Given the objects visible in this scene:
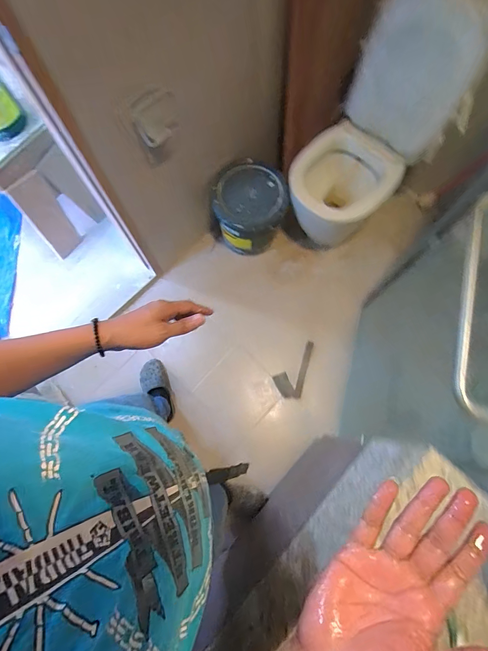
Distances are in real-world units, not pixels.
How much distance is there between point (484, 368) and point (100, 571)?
1479 mm

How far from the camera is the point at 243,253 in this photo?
60.94 inches

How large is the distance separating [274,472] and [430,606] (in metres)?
1.12

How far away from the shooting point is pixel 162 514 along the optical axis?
291 mm

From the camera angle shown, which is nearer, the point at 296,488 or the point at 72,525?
the point at 72,525

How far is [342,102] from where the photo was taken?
51.61 inches

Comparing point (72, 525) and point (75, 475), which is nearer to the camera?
point (72, 525)

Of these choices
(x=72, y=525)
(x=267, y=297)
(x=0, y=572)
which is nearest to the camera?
(x=0, y=572)

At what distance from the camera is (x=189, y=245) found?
63.78 inches

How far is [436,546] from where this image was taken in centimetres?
27.1

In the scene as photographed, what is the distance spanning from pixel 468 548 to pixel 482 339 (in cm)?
125.1

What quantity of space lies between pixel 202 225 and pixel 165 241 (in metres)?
0.19

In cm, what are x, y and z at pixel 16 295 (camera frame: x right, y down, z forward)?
(-107.5, -14.1, 154.6)

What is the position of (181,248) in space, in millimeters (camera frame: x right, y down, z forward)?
(-308, -381, 1620)

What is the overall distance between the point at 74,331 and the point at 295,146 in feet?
4.63

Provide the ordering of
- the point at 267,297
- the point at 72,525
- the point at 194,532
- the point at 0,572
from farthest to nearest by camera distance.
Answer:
the point at 267,297 → the point at 194,532 → the point at 72,525 → the point at 0,572

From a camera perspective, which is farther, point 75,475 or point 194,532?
point 194,532

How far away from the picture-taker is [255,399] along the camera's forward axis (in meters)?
1.46

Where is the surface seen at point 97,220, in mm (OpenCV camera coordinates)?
(-673, -486, 1510)

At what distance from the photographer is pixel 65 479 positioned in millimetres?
237

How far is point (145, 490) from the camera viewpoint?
11.38 inches

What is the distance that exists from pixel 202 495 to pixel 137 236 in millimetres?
1361

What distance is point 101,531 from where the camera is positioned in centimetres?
23.2
